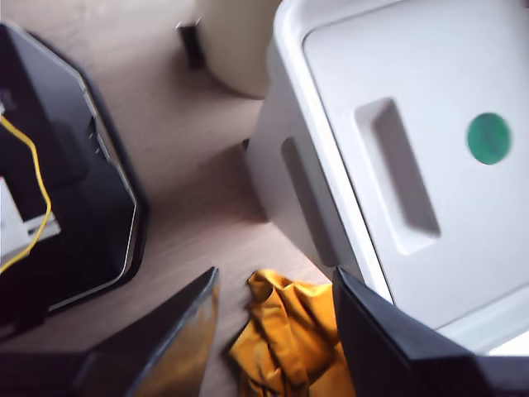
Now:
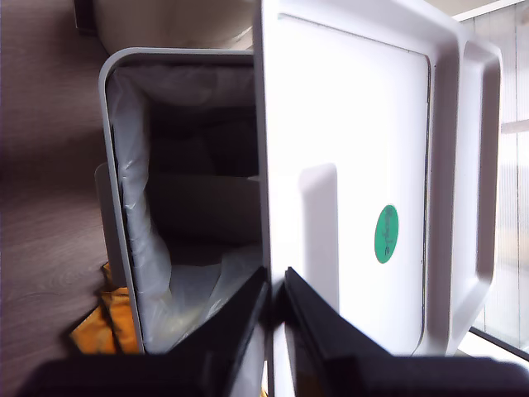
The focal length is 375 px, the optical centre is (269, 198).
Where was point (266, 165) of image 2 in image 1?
moved
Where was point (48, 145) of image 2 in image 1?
[182, 173]
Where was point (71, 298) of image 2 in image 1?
[225, 315]
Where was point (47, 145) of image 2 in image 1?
[181, 174]
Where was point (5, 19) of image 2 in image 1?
[128, 70]
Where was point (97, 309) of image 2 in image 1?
[250, 323]
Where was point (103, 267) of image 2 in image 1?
[248, 281]
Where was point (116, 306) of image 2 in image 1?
[268, 318]
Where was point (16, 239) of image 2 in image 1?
[170, 265]
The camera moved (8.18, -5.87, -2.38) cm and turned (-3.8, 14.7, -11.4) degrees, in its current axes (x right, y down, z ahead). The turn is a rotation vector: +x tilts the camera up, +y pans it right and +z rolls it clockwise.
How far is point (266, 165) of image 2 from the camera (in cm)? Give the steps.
Match in image 1: it moved, so can't triangulate
Depth by eye ≈ 12.0 cm
